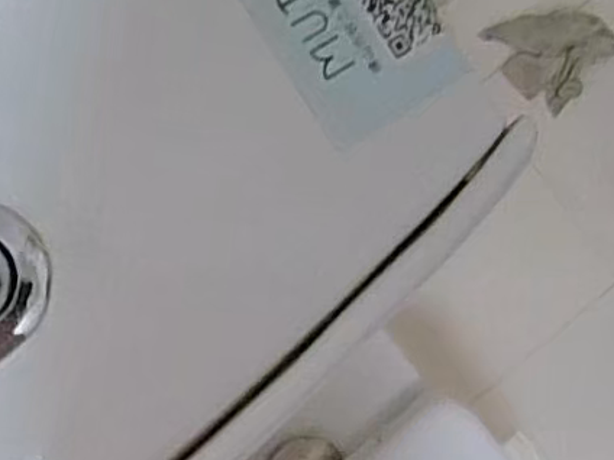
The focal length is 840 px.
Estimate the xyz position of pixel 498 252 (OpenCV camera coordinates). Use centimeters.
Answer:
(24.4, 3.1, 106.8)

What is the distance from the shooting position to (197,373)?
0.718 feet

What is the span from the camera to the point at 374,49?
9.19 inches

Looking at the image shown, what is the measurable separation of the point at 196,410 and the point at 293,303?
0.04 meters

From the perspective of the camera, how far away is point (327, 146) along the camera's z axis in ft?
0.75

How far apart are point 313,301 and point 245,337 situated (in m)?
0.02

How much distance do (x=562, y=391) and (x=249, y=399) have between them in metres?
0.92

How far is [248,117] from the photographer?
226 mm

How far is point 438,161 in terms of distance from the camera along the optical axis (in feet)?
0.76

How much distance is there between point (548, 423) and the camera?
106.3cm

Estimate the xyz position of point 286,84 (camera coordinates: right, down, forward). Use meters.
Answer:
(-0.005, -0.037, 0.228)

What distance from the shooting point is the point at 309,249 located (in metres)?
0.22

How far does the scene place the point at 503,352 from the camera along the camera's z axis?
107.5 centimetres

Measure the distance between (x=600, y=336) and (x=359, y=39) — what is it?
0.90 meters

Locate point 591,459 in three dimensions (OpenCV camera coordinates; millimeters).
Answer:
(367, 296, 1047)

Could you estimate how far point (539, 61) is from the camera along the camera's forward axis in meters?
1.04
